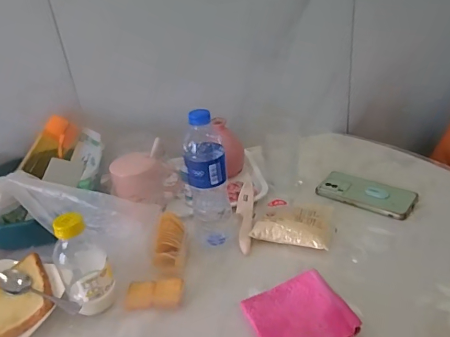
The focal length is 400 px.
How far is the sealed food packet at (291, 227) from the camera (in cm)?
66.5
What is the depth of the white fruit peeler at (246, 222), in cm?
69.3
